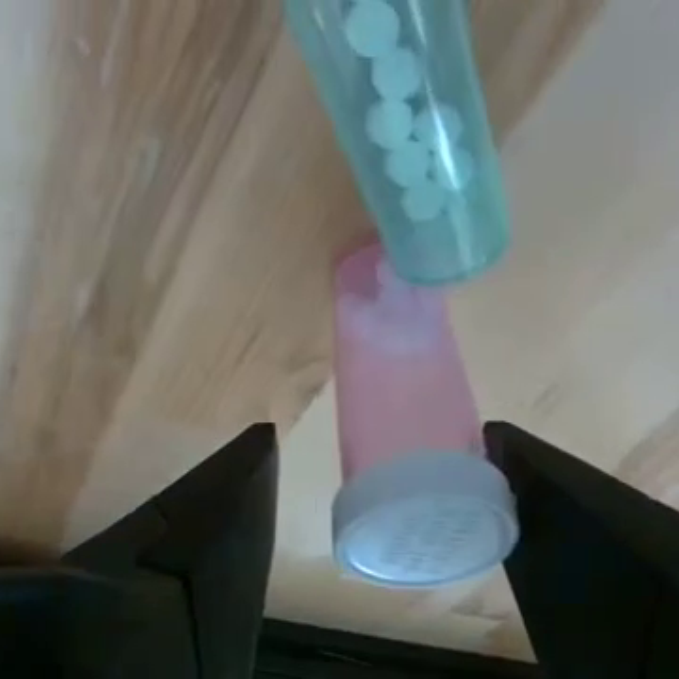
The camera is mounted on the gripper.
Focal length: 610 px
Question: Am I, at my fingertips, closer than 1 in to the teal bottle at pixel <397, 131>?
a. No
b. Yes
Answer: a. No

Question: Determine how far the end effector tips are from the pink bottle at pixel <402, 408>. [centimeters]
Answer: 1.9 cm

